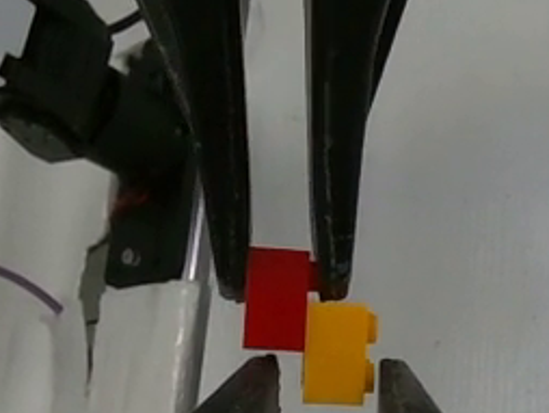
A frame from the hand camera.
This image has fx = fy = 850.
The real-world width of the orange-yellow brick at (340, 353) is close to 1.0 centimetres.
